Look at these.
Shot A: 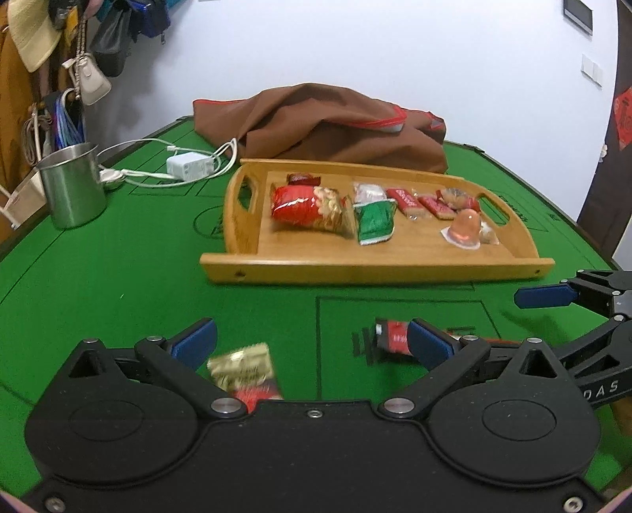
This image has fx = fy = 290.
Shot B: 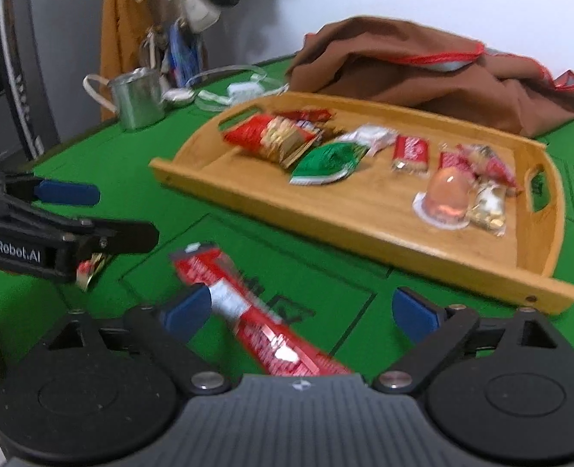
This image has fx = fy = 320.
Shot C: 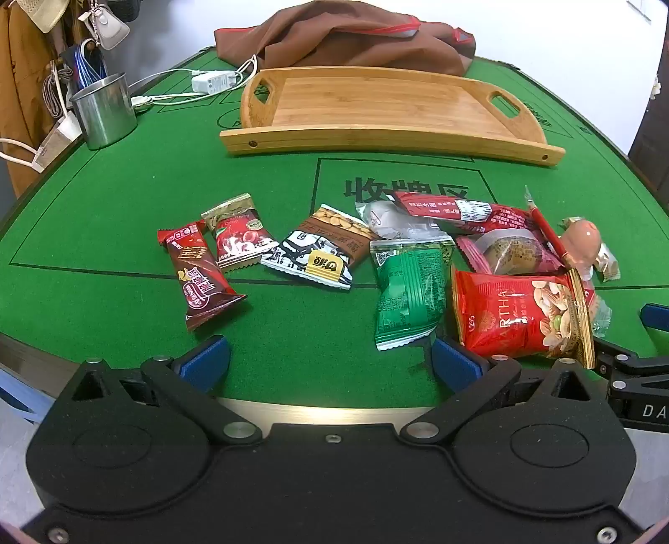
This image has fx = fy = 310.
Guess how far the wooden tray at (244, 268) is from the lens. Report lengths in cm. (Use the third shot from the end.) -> 22.5
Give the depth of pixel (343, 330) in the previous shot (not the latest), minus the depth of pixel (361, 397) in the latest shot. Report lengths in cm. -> 3.8
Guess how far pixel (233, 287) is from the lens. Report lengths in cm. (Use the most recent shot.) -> 18.2
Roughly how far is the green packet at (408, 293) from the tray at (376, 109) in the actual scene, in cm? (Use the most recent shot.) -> 27.4
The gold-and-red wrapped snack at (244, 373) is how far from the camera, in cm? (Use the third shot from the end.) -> 16.5
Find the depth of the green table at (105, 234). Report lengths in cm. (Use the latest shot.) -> 21.6
